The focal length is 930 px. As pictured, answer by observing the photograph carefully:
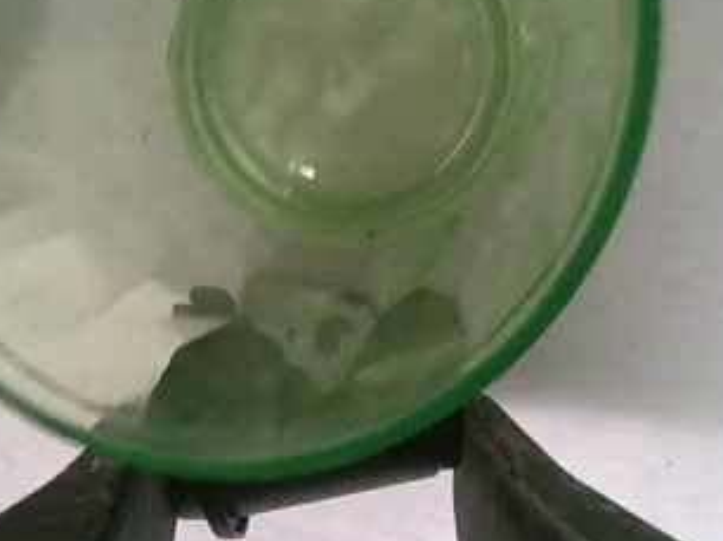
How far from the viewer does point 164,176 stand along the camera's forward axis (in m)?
0.15

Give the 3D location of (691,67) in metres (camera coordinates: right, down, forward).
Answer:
(0.046, -0.029, 0.135)

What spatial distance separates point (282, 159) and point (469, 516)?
60mm

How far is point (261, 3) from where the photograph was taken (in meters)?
0.14

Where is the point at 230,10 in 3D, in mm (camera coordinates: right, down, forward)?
(-20, -40, 142)

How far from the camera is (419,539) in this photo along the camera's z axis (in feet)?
0.52

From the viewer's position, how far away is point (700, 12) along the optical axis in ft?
0.44

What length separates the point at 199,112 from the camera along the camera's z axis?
0.15m

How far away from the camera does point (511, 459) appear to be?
0.11 meters

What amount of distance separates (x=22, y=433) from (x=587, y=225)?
0.418ft

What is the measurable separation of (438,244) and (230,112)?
0.127 feet

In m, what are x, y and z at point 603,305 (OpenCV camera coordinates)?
(0.036, 0.005, 0.145)

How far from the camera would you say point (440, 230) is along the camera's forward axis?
14.3 centimetres

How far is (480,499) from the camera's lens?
0.12 meters

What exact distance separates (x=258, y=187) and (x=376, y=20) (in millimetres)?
32

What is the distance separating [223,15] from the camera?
142 mm

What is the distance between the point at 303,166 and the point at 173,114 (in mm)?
23
